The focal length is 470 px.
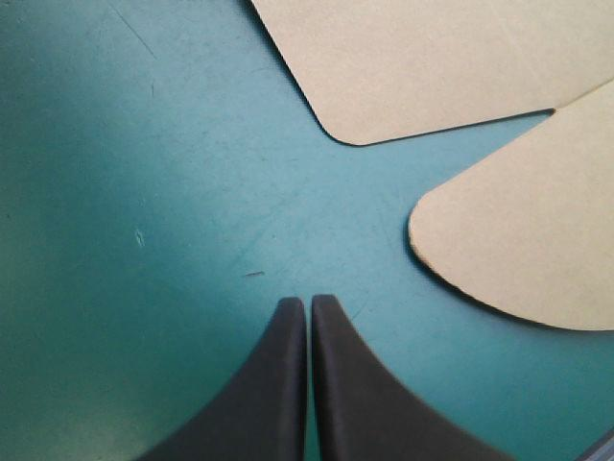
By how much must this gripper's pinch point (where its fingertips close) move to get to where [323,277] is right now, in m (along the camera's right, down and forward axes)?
(0.007, -0.002, 0.082)

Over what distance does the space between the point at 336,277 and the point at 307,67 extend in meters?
0.101

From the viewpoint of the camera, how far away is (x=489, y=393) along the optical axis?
190 millimetres

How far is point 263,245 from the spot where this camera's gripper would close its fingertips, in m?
0.089

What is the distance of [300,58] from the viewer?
229 mm

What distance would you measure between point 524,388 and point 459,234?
0.214 ft

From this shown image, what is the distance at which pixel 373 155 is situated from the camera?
8.54 inches

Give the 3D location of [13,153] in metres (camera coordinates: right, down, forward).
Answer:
(-0.130, -0.024, 0.216)

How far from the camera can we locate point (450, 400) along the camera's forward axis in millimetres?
190

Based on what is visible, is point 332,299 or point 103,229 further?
point 103,229

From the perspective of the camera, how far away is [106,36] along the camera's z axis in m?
0.233

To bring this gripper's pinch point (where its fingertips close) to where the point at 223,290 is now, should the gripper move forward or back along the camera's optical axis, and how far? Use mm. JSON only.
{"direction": "forward", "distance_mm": 80}

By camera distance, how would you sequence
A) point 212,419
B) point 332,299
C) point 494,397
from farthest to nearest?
point 494,397 → point 332,299 → point 212,419

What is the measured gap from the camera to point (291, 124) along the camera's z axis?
0.221 m

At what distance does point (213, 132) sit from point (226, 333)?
91 mm

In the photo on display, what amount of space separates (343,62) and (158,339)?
0.150 metres

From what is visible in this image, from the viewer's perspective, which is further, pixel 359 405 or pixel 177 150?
pixel 177 150

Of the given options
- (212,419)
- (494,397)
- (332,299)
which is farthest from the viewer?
(494,397)

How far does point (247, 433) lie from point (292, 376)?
0.71 inches

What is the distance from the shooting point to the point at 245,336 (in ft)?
0.641

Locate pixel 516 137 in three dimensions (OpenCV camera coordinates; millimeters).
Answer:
(98, -32, 219)

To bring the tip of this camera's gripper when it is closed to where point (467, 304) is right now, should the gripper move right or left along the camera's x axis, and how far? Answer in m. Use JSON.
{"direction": "right", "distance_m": 0.067}

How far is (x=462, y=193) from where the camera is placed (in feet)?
0.692

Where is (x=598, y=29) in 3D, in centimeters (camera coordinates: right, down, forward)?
(14.5, -8.7, 23.5)

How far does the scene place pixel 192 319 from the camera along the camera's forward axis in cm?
19.7

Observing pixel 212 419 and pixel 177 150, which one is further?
pixel 177 150

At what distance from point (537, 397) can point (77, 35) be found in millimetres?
261
